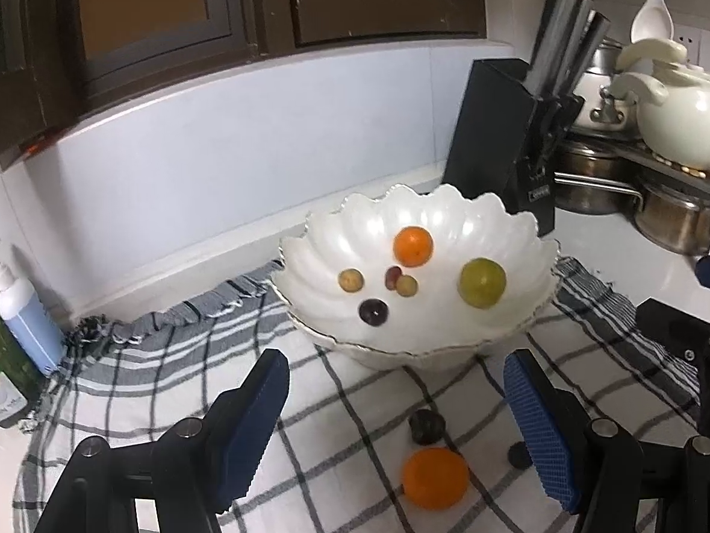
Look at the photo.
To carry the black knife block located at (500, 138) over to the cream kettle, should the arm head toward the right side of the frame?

Yes

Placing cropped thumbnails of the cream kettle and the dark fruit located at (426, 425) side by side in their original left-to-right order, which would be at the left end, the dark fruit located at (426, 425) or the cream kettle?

The dark fruit

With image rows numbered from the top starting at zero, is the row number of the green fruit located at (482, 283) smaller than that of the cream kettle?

No

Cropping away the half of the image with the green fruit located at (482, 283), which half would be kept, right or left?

Left

